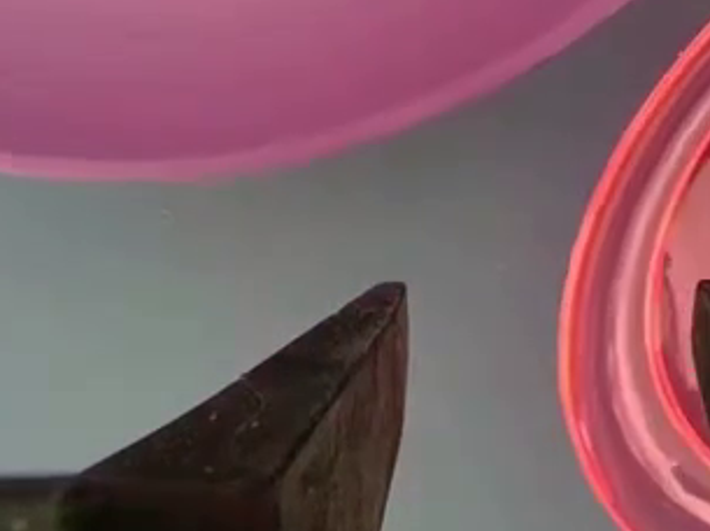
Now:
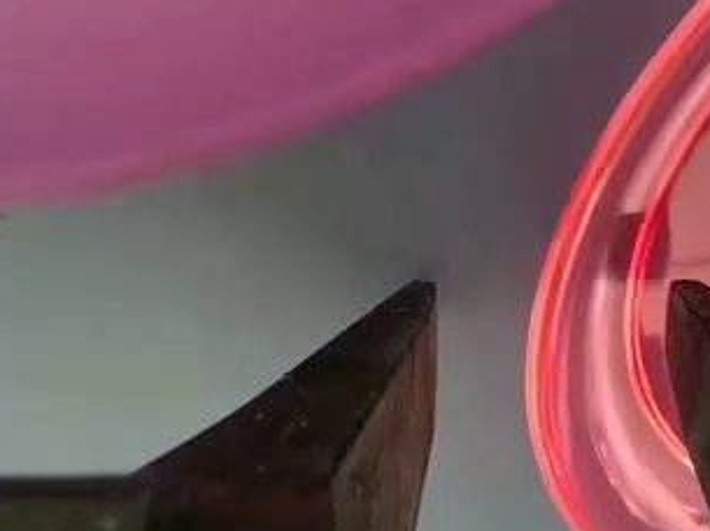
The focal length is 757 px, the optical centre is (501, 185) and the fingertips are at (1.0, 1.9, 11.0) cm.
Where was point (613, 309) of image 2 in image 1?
[638, 316]
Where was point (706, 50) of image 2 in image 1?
[704, 80]
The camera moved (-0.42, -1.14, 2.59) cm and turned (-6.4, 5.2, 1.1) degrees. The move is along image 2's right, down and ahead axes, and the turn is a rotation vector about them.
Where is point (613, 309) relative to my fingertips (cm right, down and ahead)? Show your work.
In image 1: (638, 316)
Lens distortion: small
Without the rotation = (638, 316) rotated by (6.4, -5.2, -1.1) degrees = (568, 227)
Disparity in y = 227 − 309 = -82 px
Pixels from centre = 227 − 185 = 42 px
Depth = (focal length × move down − pixels from centre × move ahead) / disparity = (757 × (-1.14) − 42 × 2.59) / (-82) = (-862.98 − 108.78) / (-82) = -971.76 / (-82) = 11.9 cm
Right of the camera = (x − centre x) × depth / focal length = (613 − 501) × 11.9 / 757 = 1.8 cm
Down from the camera = (y − centre y) × depth / focal length = (309 − 185) × 11.9 / 757 = 1.9 cm
Offset = (right, down, depth) − fingertips = (1.8, 1.9, 11.9) − (1.0, 1.9, 11.0) = (0.8, 0.0, 0.9) cm
Is that point where the fingertips would close? maybe
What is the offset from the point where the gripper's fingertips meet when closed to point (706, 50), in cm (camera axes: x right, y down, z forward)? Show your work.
In image 1: (704, 80)
Lens distortion: small
Without the rotation = (704, 80) rotated by (6.4, -5.2, -1.1) degrees = (633, -8)
Disparity in x = 633 − 706 = -73 px
Pixels from centre = 633 − 501 = 132 px
Depth = (focal length × move right − pixels from centre × move ahead) / disparity = (757 × (-0.42) − 132 × 2.59) / (-73) = (-317.94 − 341.88) / (-73) = -659.82 / (-73) = 9.0 cm
Right of the camera = (x − centre x) × depth / focal length = (706 − 501) × 9.0 / 757 = 2.4 cm
Down from the camera = (y − centre y) × depth / focal length = (50 − 185) × 9.0 / 757 = -1.6 cm
Offset = (right, down, depth) − fingertips = (2.4, -1.6, 9.0) − (1.0, 1.9, 11.0) = (1.4, -3.5, -2.0) cm
Is that point where the fingertips would close? no
